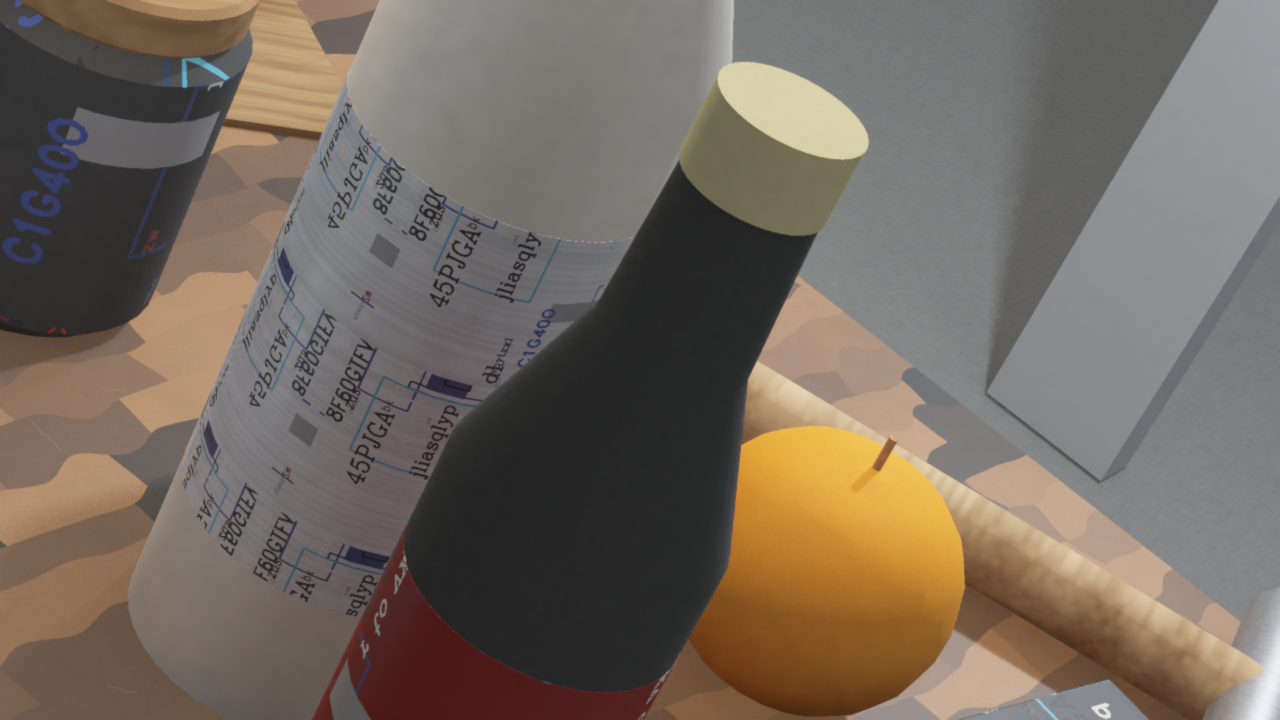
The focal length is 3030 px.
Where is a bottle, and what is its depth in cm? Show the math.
Location: (609, 447)
Edges: (511, 376), (736, 486)
Apparent span = sqrt((736 - 511)**2 + (486 - 376)**2) = 250 px
Real span ~ 4.8 cm
Distance = focal length * real span / apparent span = 3030 * 4.8 / 250 = 58.2 cm
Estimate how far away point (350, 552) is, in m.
0.683
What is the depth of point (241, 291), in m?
0.862
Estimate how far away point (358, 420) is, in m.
0.666
